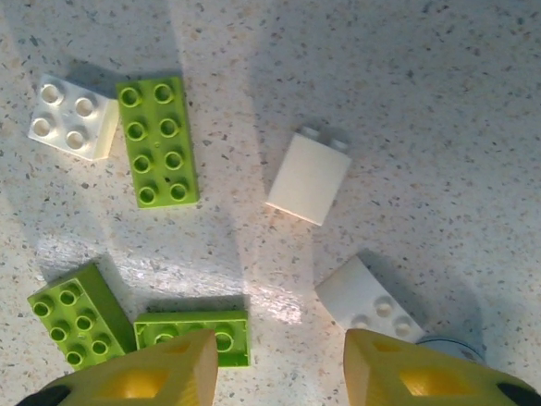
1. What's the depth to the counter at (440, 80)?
7.3 in
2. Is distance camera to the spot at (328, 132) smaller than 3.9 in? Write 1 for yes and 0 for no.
0
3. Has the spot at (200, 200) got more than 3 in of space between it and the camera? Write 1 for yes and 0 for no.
1
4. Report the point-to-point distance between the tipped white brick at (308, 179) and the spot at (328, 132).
1.2 in
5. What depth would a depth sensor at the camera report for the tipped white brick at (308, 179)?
7.1 in
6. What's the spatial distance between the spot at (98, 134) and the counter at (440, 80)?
6.8 in
